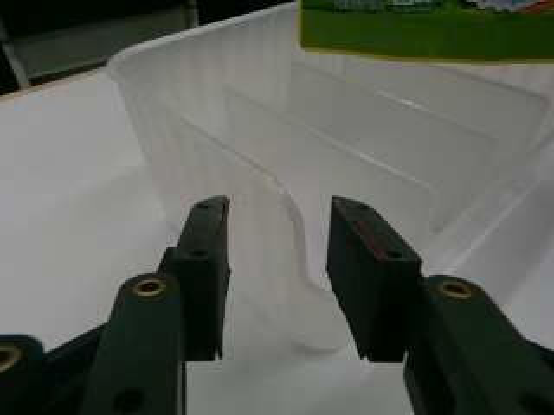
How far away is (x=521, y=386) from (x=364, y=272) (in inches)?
1.35

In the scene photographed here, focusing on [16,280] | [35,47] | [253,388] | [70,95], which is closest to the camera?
[253,388]

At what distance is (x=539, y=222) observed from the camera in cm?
22.7

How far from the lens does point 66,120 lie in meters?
0.307

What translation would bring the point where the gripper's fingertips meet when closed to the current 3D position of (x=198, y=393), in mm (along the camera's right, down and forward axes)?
(-30, 67, 33)

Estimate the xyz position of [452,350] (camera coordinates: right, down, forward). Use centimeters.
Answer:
(2.7, 2.2, 6.0)

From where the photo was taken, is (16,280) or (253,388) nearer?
(253,388)

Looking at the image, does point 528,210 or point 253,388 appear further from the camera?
point 528,210

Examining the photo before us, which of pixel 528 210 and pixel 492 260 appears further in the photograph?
pixel 528 210

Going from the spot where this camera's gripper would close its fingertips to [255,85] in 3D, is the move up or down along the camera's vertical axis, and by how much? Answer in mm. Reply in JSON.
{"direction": "up", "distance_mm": 90}

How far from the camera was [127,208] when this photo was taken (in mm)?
226

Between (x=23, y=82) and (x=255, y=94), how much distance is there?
1.474 m

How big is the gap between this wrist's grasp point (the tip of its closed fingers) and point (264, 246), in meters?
0.026

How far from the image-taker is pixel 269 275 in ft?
0.497

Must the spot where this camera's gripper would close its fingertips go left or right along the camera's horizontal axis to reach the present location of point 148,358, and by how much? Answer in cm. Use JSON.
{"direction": "left", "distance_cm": 1.7}

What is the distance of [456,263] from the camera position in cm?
20.2

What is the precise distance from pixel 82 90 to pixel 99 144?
108 millimetres

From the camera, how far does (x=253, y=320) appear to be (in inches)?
6.79

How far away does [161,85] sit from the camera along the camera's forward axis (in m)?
0.207

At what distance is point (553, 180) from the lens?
25.6cm

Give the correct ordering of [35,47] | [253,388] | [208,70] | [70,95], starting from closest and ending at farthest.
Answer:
[253,388] → [208,70] → [70,95] → [35,47]

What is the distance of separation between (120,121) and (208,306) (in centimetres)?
27.3

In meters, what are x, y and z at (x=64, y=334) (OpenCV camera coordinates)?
(-0.097, 0.058, 0.162)

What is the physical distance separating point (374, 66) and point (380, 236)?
8.82 inches

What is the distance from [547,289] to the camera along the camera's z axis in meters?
0.191

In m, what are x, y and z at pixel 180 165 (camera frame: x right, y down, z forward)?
(-0.045, -0.020, 0.171)
